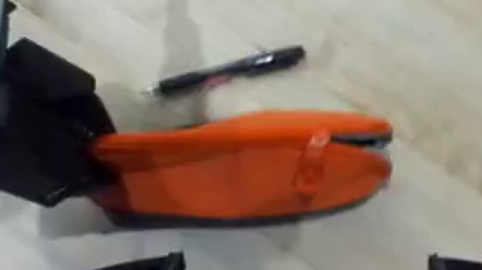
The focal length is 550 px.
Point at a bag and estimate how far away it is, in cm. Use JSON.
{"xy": [242, 165], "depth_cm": 37.6}
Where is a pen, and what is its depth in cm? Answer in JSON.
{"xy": [231, 71], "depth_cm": 46.9}
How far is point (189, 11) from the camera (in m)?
0.48
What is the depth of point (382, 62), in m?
0.49
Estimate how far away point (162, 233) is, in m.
0.45
